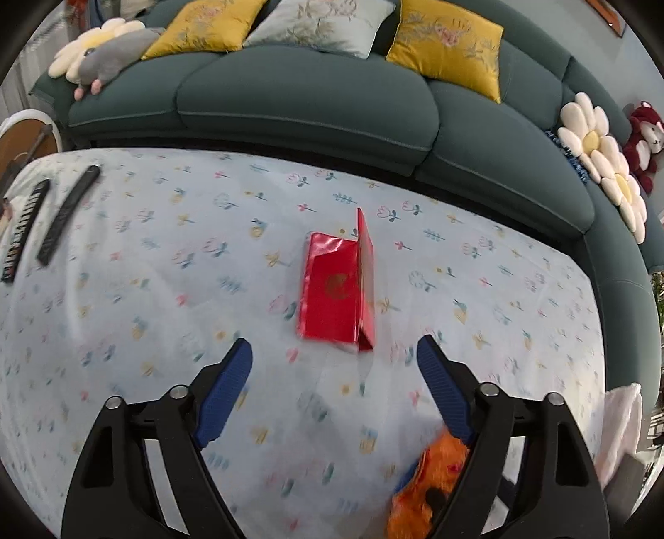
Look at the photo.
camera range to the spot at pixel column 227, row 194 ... 22.7 centimetres
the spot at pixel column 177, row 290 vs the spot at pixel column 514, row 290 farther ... the spot at pixel column 514, row 290
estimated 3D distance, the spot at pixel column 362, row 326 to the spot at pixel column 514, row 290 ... 20.2 centimetres
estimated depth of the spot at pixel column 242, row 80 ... 48.6 centimetres
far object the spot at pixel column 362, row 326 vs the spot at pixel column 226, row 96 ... the spot at pixel column 226, row 96
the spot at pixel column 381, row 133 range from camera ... 53.1 centimetres
